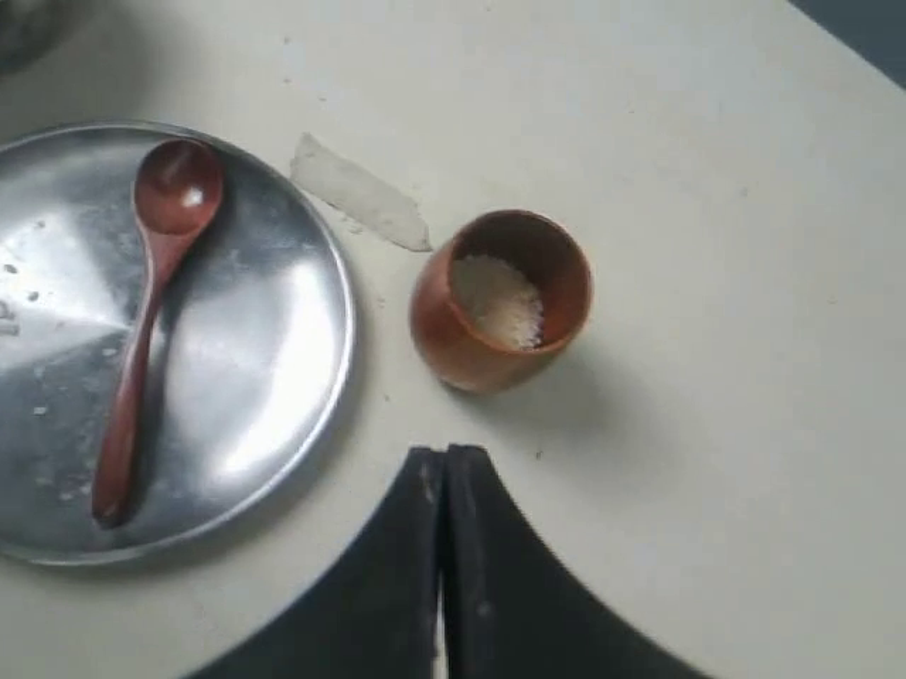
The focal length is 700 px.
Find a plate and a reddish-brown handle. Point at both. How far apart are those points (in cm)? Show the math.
Plate: at (252, 340), depth ≈ 32.9 cm
Reddish-brown handle: at (115, 470), depth ≈ 28.8 cm
Gap across the image ≈ 6.8 cm
Depth gap = 32.9 - 28.8 = 4.1 cm
Straight-line distance = sqrt(gap across the image^2 + depth gap^2) = sqrt(6.8^2 + 4.1^2) = 7.9 cm
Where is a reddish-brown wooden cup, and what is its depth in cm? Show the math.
Pixel: (463, 357)
Edge pixels: (428, 363), (571, 238)
Apparent size = sqrt((571 - 428)^2 + (363 - 238)^2) = 190 px
Actual size ≈ 8.4 cm
Distance from the camera = focal length * actual size / apparent size = 700 * 8.4 / 190 = 30.9 cm
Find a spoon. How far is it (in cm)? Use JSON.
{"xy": [177, 190], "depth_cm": 34.0}
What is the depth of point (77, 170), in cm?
33.2
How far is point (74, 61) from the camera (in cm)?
35.8
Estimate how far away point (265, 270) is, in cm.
34.2
